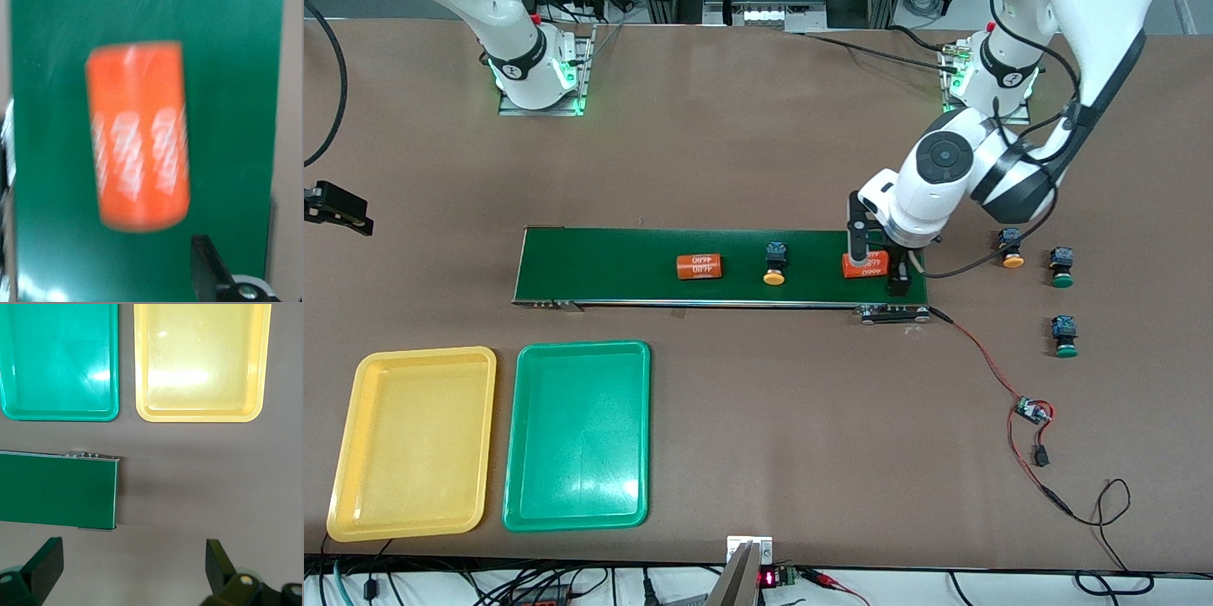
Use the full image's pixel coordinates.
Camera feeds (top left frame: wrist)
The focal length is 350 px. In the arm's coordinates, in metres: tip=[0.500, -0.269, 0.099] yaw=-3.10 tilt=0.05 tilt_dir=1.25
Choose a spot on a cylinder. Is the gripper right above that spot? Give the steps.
Cylinder: pixel (138, 134)
Going straight down, the gripper lands at: (96, 210)
Gap right in the picture ≈ 0.024 m
Gap up in the picture ≈ 0.050 m
Picture right, in the arm's axes = (cos(yaw), sin(yaw)) = (cos(-3.10), sin(-3.10)) = (-0.999, -0.042)
Picture up, in the arm's axes = (-sin(yaw), cos(yaw)) = (0.042, -0.999)
Move = gap right × picture right + gap up × picture up = 0.024 × (-0.999, -0.042) + 0.050 × (0.042, -0.999) = (-0.022, -0.051) m
New position = tip + move = (0.500, -0.269) + (-0.022, -0.051) = (0.478, -0.320) m
Distance to move = √((-0.022)² + (-0.051)²) = 0.056 m
Lined up (within 0.02 m)? 0.056 ≥ 0.02, so no
